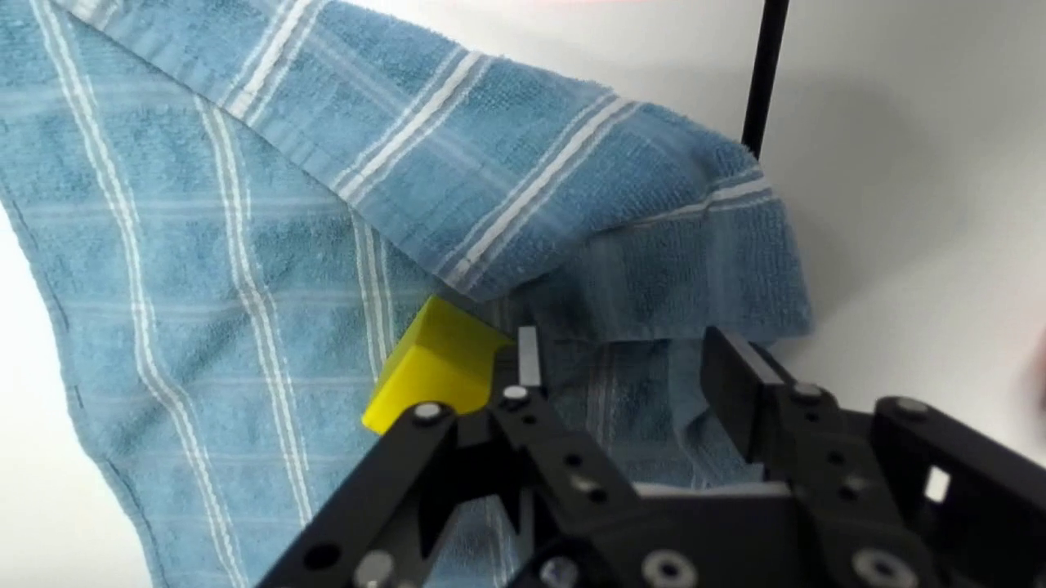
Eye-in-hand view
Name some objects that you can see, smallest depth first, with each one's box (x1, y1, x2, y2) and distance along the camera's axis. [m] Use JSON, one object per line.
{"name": "thin black rod", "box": [742, 0, 789, 158], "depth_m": 0.223}
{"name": "blue striped towel", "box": [0, 0, 810, 588], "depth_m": 0.266}

